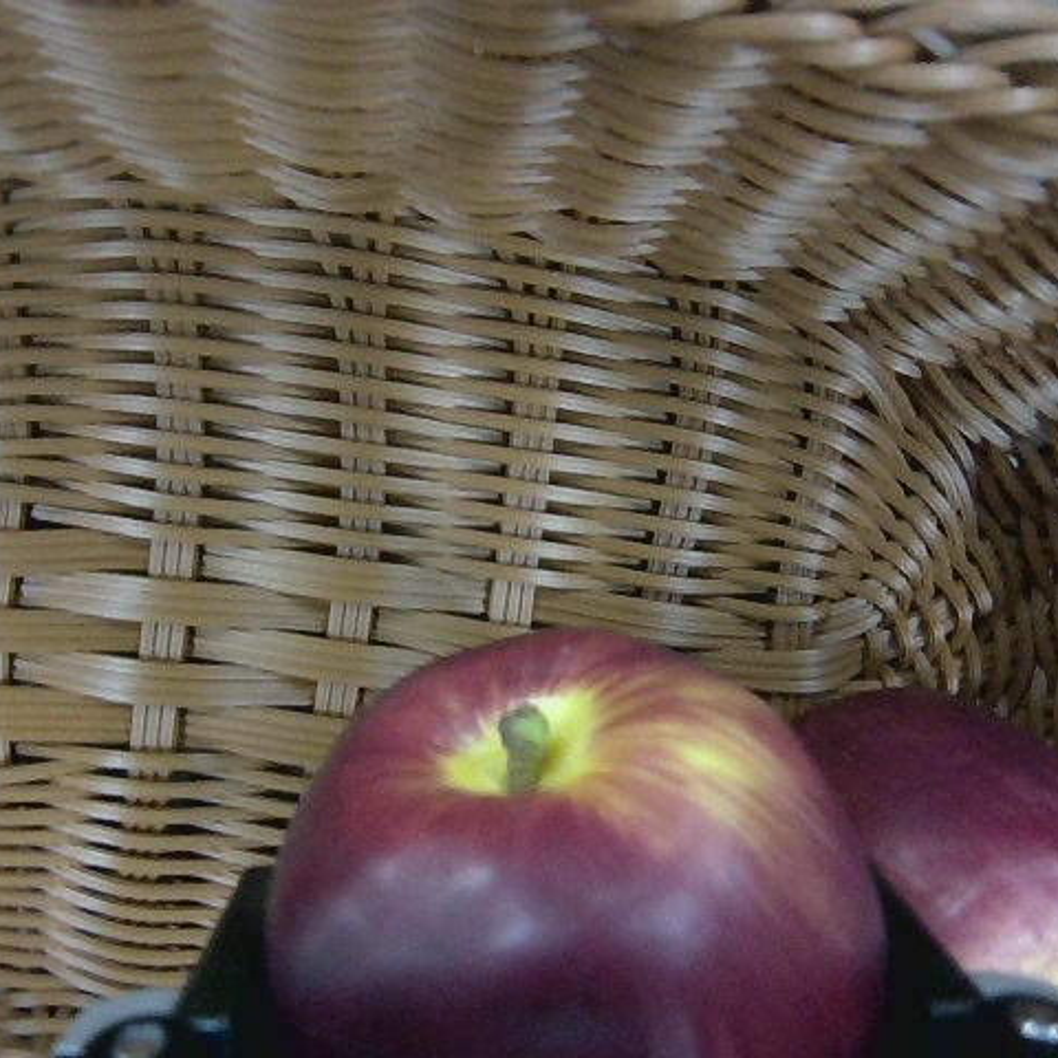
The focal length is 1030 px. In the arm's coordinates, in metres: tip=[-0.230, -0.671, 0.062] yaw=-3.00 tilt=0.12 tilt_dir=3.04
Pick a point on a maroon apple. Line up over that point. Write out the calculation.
Maroon apple: pixel (567, 849)
Where the gripper would land: (502, 769)
Gap right in the image ~ -0.006 m (measured parallel to the ground, though from here the point appears right of the landing spot)
Gap up in the image ~ 0.029 m (measured parallel to the ground, though from here the point appears below the landing spot)
Image right, in the arm's axes = (cos(yaw), sin(yaw)) = (cos(-3.00), sin(-3.00)) = (-0.990, -0.141)
Image up, in the arm's axes = (-sin(yaw), cos(yaw)) = (0.141, -0.990)
Move = gap right * image right + gap up * image up = -0.006 * (-0.990, -0.141) + 0.029 * (0.141, -0.990) = (0.010, -0.028) m
Target = tip + move = (-0.230, -0.671) + (0.010, -0.028) = (-0.220, -0.699) m
Distance to move = sqrt(0.010**2 + (-0.028)**2) = 0.030 m
Already lined up (within 0.02 m)? 0.030 >= 0.02, so no
